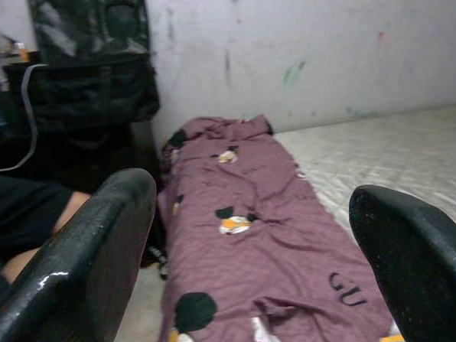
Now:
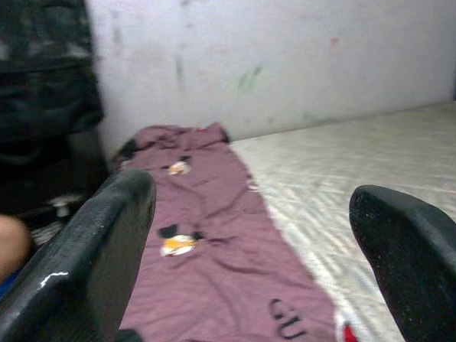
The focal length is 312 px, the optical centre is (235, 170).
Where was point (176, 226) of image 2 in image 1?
[231, 208]
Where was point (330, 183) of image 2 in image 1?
[377, 174]
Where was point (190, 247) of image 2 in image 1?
[246, 227]
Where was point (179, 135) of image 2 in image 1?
[225, 127]
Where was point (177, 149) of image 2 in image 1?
[224, 140]
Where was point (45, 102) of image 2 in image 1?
[113, 92]
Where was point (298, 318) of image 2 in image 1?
[358, 289]
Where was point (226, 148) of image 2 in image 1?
[271, 139]
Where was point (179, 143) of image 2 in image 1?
[226, 134]
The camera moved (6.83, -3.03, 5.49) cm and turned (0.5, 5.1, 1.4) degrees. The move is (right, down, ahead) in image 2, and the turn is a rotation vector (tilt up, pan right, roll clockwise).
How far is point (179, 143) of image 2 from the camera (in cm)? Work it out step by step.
Match in image 1: (226, 134)
Lens distortion: small
Corrected for the turn = (226, 134) rotated by (-0.5, -5.1, -1.4) degrees = (197, 137)
Shift in x = 197 - 179 = 18 px
Pixels from centre = 197 - 235 = -38 px
Depth = (focal length · move right - pixels from centre · move ahead) / shift = (312 · 6.83 - (-38) · 5.49) / 18 = (2130.96 - (-208.62)) / 18 = 2339.58 / 18 = 130.0 cm
